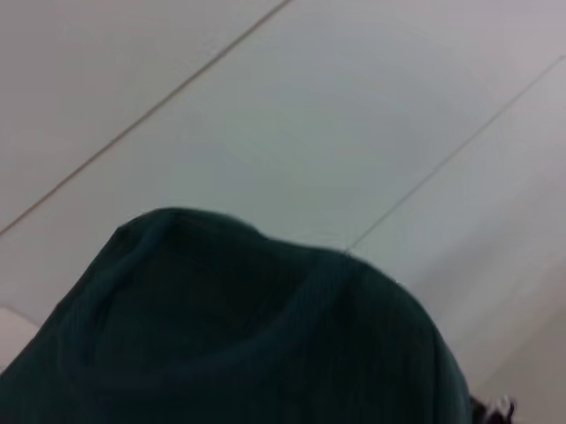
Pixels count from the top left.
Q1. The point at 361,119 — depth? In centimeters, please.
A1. About 58.9 cm from the camera.

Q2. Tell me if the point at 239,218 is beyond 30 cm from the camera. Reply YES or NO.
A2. YES

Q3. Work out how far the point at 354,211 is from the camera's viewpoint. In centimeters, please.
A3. The depth is 68.7 cm.

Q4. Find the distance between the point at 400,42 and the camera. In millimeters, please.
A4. The depth is 551 mm.

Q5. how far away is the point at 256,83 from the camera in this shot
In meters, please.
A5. 0.481 m, roughly.

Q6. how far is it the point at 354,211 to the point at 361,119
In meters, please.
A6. That's roughly 0.140 m.

